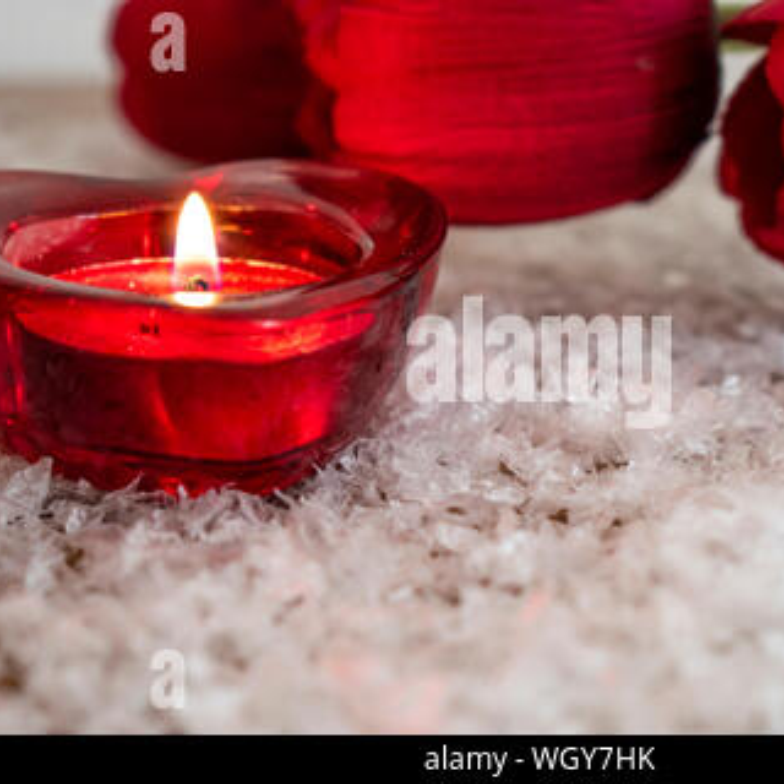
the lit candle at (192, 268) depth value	262 mm.
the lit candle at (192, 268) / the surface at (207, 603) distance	52 mm.
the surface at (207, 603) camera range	233 mm.
